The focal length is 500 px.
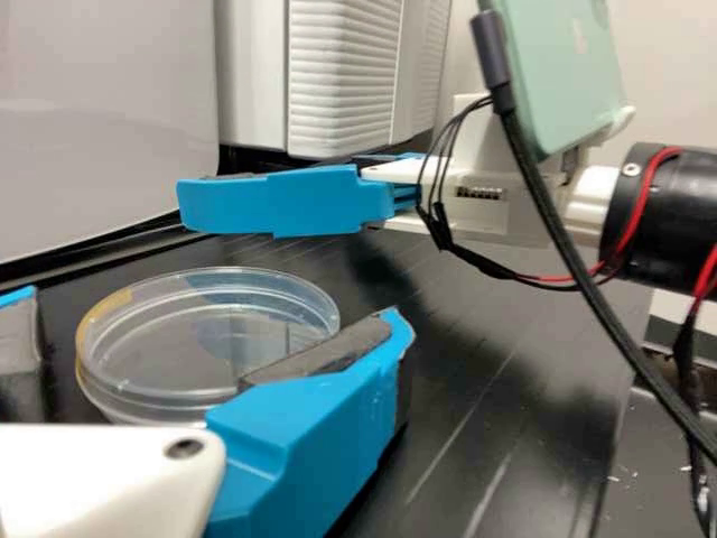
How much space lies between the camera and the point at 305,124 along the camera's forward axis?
418 mm

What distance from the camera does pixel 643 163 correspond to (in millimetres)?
182

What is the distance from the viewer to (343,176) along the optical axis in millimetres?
237

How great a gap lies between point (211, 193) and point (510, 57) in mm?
171

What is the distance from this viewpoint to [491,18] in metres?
0.127

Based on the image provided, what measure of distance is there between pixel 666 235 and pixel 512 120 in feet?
0.273

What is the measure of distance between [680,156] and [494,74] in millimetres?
96

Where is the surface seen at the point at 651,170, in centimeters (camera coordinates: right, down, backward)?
(10.4, -3.3, -17.8)

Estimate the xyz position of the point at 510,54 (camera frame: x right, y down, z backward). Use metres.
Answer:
(0.041, -0.056, -0.134)

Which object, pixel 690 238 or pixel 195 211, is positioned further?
pixel 195 211

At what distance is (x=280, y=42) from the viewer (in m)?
0.398

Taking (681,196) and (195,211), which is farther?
(195,211)

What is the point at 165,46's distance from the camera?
34.5 cm

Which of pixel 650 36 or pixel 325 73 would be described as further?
pixel 650 36

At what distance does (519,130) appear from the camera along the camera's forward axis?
0.432 feet

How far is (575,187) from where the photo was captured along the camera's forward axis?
20.2cm

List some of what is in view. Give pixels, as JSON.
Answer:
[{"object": "petri dish", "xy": [169, 356]}, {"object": "worktop", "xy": [493, 382]}]

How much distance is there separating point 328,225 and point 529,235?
94 mm
